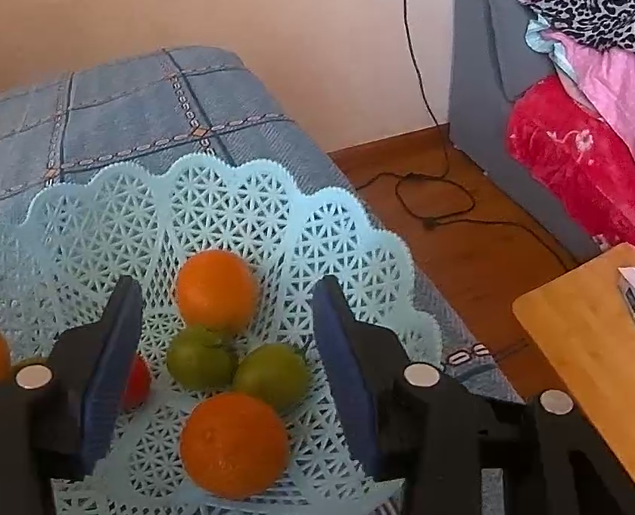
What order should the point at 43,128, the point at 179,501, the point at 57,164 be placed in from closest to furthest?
the point at 179,501 → the point at 57,164 → the point at 43,128

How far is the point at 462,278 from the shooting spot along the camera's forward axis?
1.220 meters

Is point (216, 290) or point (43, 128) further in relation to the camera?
point (43, 128)

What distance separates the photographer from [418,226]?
4.502 ft

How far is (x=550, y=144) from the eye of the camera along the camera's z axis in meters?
1.140

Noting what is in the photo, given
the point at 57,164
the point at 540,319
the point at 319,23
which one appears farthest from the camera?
the point at 319,23

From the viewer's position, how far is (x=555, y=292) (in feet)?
2.556

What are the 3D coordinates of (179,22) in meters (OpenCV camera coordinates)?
(-0.345, -0.609, 1.059)

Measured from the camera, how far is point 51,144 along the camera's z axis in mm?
355

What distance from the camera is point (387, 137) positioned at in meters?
1.575

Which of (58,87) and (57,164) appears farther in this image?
(58,87)

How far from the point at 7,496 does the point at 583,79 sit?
1318mm

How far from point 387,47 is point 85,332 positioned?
4.738 ft

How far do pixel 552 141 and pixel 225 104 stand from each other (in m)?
1.056

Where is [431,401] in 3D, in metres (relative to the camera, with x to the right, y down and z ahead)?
(0.021, 0.026, 0.080)

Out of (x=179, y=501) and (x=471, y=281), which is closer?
(x=179, y=501)

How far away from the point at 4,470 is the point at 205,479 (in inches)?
4.07

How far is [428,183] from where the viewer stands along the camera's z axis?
1.514m

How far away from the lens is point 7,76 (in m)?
0.951

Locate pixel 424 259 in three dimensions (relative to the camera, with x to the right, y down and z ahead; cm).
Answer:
(29.7, 1.1, 127.5)

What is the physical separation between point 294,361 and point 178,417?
55mm

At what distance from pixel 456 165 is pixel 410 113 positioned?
243mm

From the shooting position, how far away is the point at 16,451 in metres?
0.056
